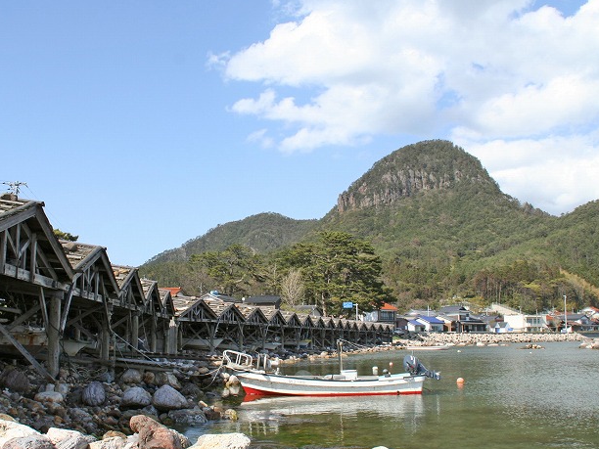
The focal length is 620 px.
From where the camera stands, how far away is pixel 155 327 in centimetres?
2907

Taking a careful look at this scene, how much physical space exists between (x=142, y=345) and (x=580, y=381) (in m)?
22.7

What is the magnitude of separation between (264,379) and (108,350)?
6.10 m

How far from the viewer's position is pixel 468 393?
87.9 feet

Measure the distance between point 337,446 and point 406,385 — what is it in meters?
11.3

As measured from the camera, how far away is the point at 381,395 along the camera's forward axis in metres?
25.2

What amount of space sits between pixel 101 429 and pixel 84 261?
201 inches

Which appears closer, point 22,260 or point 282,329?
point 22,260

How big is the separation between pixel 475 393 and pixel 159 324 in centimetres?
1554

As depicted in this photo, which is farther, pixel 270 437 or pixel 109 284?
pixel 109 284

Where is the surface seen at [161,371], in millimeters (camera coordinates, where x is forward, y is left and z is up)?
(22321, 5034, -5377)

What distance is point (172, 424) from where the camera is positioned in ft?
54.7

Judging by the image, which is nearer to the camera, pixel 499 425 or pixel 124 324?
pixel 499 425

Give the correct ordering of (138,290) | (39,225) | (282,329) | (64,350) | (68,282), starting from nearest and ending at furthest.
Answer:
(39,225) < (68,282) < (64,350) < (138,290) < (282,329)

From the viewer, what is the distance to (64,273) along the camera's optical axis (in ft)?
52.6

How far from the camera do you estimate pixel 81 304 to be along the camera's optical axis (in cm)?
2109

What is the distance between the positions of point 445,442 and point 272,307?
3421cm

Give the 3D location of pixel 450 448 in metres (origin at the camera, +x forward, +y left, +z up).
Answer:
(14.70, -3.60, -5.34)

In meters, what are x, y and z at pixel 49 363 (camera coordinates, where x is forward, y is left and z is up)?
(16.24, 6.69, -3.72)

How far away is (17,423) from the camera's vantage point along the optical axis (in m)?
10.5

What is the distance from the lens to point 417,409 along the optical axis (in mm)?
21496

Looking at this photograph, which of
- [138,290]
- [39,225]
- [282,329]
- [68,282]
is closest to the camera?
[39,225]

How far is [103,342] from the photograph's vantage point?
71.9 feet
